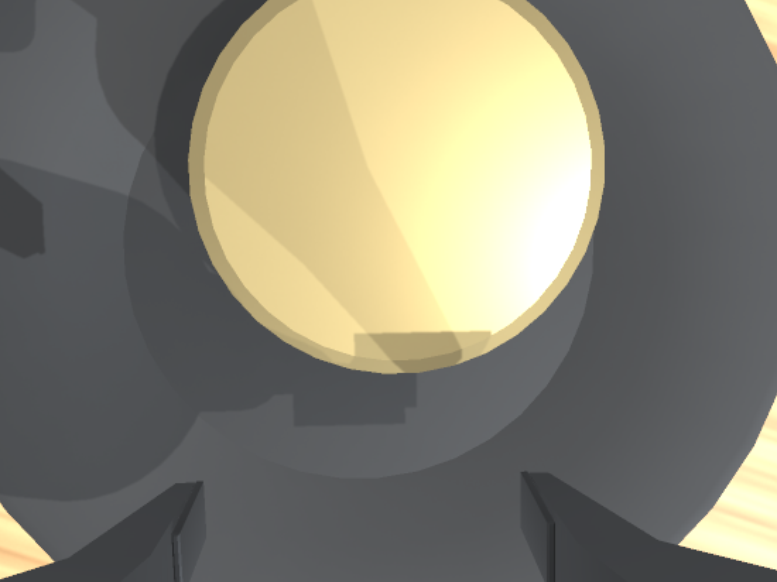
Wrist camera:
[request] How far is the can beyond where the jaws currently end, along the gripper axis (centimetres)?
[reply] ~1.2 cm
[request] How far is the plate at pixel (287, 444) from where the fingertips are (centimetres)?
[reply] ~5.4 cm
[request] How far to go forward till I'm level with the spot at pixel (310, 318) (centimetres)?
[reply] ~1.2 cm
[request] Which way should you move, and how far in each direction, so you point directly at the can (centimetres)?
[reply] 0.7 cm right / 6.5 cm up
